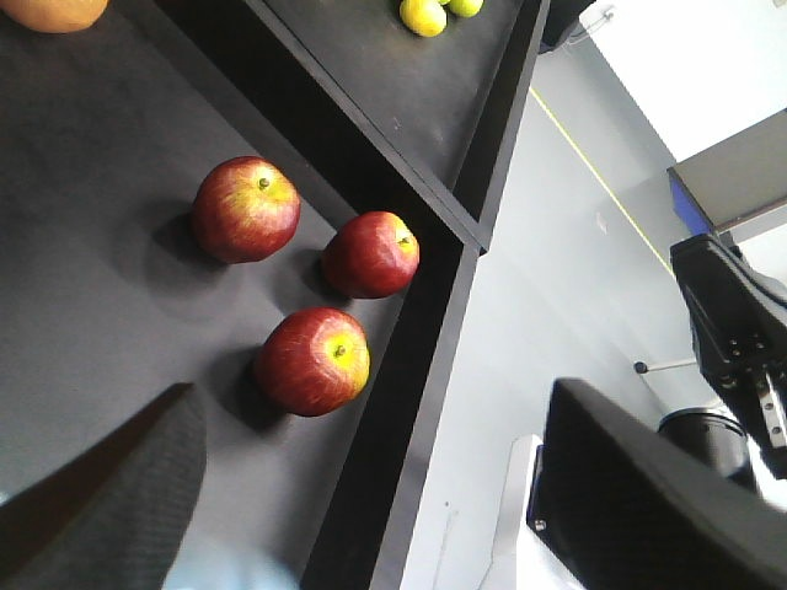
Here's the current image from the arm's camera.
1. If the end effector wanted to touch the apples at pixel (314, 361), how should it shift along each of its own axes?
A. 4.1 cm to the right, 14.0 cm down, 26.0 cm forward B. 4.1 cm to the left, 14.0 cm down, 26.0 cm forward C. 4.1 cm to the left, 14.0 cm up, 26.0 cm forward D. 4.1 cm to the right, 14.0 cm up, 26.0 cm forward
B
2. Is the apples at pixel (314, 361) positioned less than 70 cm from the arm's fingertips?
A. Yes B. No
A
